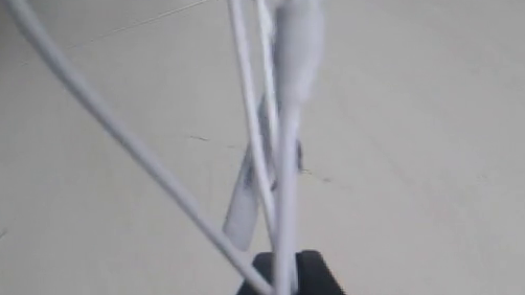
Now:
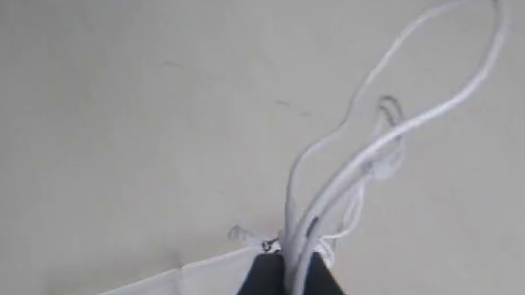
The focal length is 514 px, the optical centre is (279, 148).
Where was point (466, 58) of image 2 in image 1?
[486, 97]
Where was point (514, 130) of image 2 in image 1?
out of view
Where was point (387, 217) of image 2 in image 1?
[415, 271]
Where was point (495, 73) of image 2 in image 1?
[517, 111]
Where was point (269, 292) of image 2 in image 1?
on the gripper
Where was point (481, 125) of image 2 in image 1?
[508, 165]
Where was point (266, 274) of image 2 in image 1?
on the gripper
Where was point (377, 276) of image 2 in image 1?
out of view
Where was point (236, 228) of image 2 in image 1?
out of view
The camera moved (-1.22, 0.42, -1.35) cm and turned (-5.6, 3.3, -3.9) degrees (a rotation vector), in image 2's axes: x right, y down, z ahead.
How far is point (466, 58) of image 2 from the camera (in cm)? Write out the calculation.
Match in image 1: (486, 97)
Lens distortion: small
Corrected for the turn = (486, 97) rotated by (5.6, -3.3, 3.9) degrees = (459, 60)
Disparity in x = 459 - 466 = -7 px, too small to triangulate
Depth ≈ 50.0 cm
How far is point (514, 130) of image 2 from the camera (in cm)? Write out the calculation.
Match in image 1: out of view, so can't triangulate
Depth ≈ 44.2 cm
